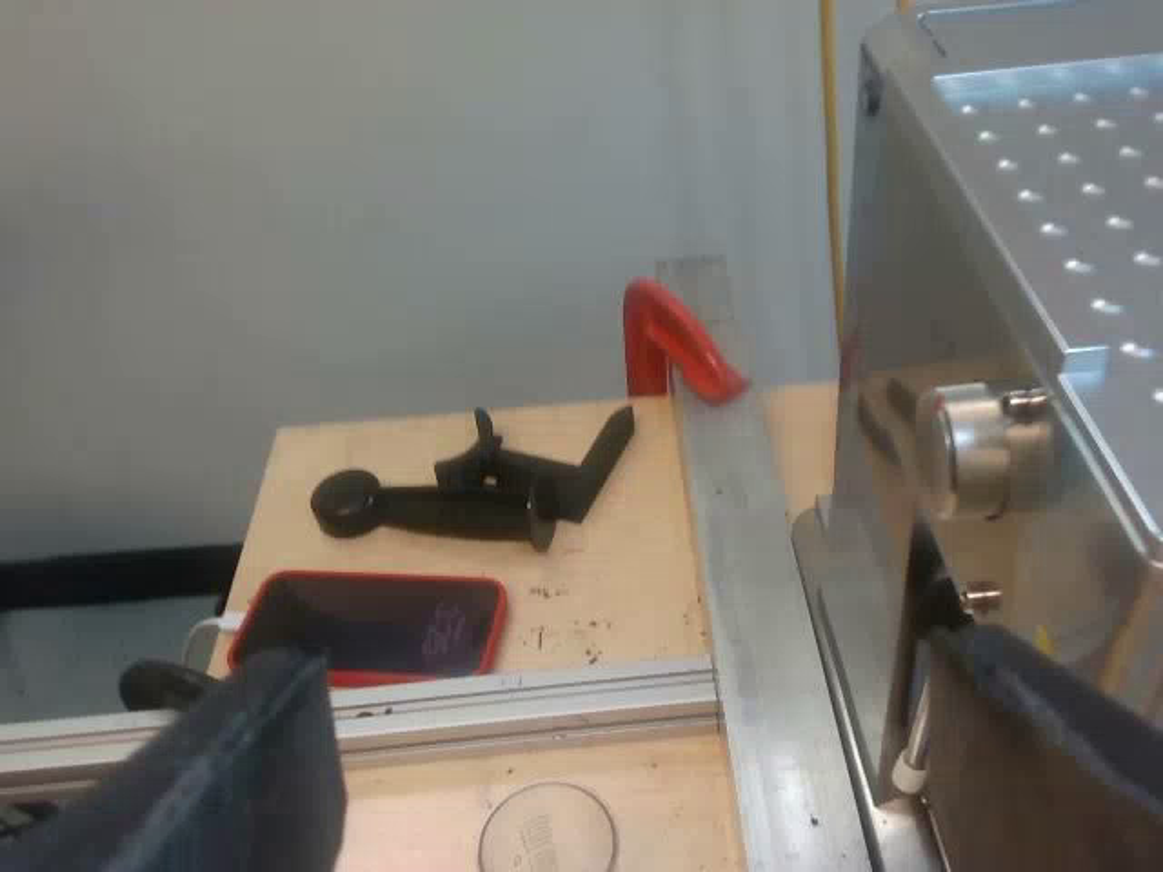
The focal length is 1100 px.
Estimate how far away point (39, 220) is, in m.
1.061
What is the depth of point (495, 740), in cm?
56.1
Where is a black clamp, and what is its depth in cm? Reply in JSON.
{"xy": [471, 496], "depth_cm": 67.4}
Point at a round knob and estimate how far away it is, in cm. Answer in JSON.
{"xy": [971, 453], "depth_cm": 27.6}
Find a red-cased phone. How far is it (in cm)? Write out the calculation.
Pixel: (373, 624)
Edge pixels: (243, 626), (501, 633)
Span in the image = √((501 − 243)² + (633 − 626)²) = 258 px
True span ≈ 14.8 cm
Distance = focal length × true span / span in the image = 1100 × 14.8 / 258 = 63.1 cm
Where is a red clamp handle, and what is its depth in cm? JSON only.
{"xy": [676, 344], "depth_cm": 70.1}
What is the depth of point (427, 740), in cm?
55.9
